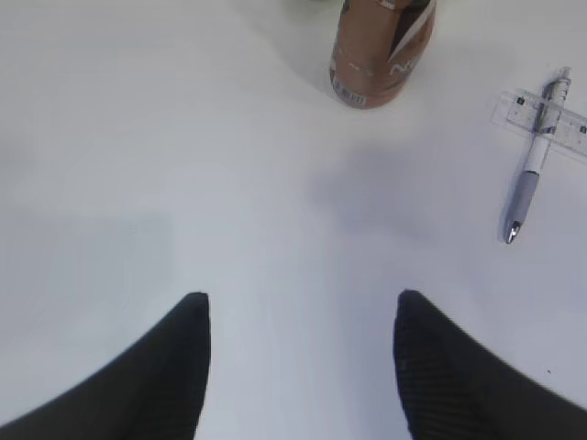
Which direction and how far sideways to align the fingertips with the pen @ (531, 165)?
Right: 6.7 in.

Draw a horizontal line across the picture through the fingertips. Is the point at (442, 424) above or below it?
Below.

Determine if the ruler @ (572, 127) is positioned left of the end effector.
No.

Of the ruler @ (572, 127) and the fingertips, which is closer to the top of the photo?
The ruler @ (572, 127).

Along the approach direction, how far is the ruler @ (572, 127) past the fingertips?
9.6 in.

